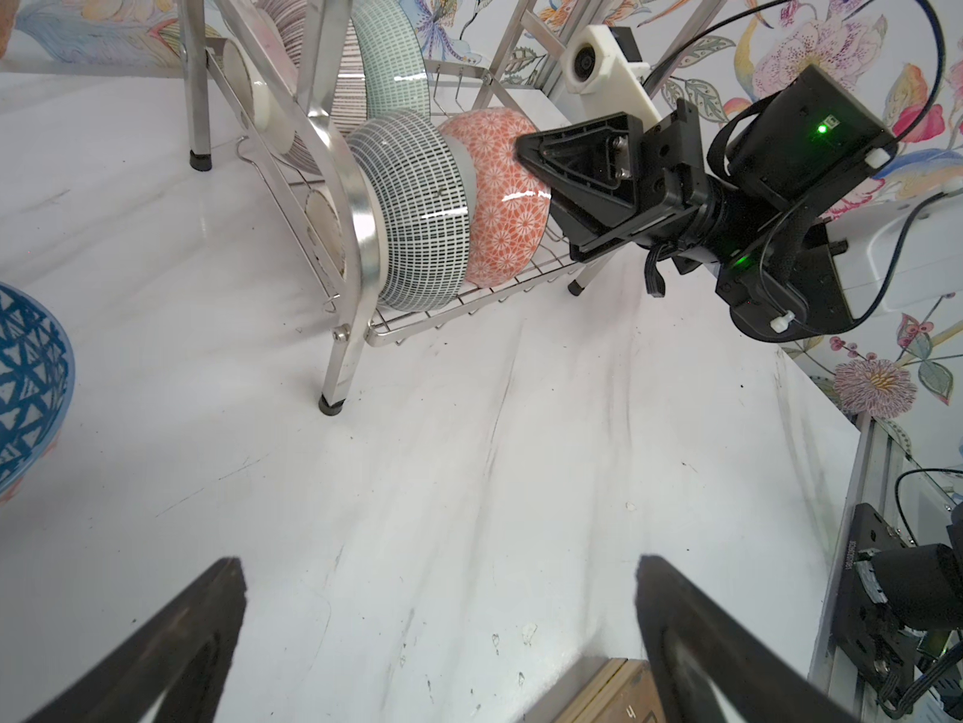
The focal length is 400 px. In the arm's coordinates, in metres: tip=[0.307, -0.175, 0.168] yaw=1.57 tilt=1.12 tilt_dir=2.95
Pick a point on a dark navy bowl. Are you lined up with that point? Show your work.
Dark navy bowl: at (413, 212)
Spot straight below the gripper: (330, 629)
Gap right in the image ≈ -0.003 m
Gap up in the image ≈ 0.159 m
Image right, in the arm's axes = (cos(yaw), sin(yaw)) = (cos(1.57), sin(1.57)) = (0.001, 1.000)
Image up, in the arm's axes = (-sin(yaw), cos(yaw)) = (-1.000, 0.001)
Move = gap right * image right + gap up * image up = -0.003 * (0.001, 1.000) + 0.159 * (-1.000, 0.001) = (-0.159, -0.003) m
Target = tip + move = (0.307, -0.175) + (-0.159, -0.003) = (0.148, -0.178) m
Distance to move = sqrt((-0.159)^2 + (-0.003)^2) = 0.159 m
Lined up (within 0.02 m)? 0.159 >= 0.02, so no
